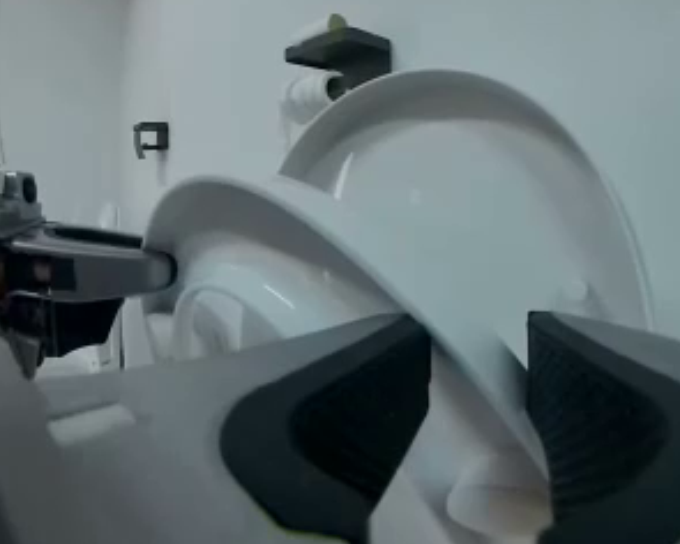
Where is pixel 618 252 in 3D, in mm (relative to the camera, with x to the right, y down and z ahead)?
(160, -1, 166)

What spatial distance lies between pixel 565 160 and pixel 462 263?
108mm

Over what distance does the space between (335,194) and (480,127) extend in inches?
6.18

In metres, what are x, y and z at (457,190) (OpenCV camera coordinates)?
(0.086, -0.059, 0.250)

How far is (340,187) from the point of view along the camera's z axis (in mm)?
335

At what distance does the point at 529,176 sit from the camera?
0.21 meters

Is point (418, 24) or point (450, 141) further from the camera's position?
point (418, 24)

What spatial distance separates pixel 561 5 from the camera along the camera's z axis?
10.59 inches

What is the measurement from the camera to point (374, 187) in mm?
307

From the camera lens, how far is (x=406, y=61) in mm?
459

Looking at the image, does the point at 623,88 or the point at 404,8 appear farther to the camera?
the point at 404,8

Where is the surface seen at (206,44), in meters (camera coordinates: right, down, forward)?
(-0.456, -0.633, 0.964)

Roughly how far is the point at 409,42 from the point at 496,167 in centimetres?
35.0

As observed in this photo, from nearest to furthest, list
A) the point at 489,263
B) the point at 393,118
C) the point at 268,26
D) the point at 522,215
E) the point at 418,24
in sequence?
1. the point at 522,215
2. the point at 489,263
3. the point at 393,118
4. the point at 418,24
5. the point at 268,26

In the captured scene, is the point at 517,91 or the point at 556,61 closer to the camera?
the point at 517,91

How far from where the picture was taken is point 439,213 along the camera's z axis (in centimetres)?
26.6

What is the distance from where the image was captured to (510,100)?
0.19m

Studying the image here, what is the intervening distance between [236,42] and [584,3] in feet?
2.80

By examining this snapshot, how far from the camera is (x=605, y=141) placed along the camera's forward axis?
29.0 centimetres

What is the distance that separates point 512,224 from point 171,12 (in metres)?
1.59

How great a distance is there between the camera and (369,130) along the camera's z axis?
0.30 metres

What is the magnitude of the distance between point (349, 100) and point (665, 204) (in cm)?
35.1

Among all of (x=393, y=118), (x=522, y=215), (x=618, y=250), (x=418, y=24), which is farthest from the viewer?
(x=418, y=24)
